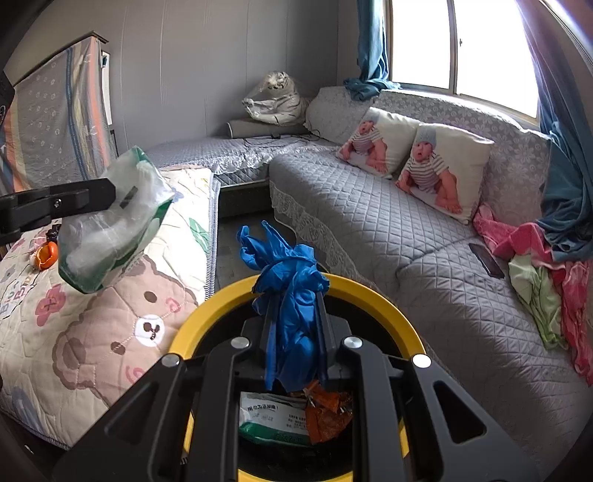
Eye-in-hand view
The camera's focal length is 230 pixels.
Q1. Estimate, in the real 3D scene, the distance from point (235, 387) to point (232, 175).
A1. Somewhere around 124.3 cm.

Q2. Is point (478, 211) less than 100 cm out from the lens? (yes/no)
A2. Yes.

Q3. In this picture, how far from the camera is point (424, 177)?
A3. Close to 78.7 cm.

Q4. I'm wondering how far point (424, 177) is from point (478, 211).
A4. Looks like 26.4 cm.

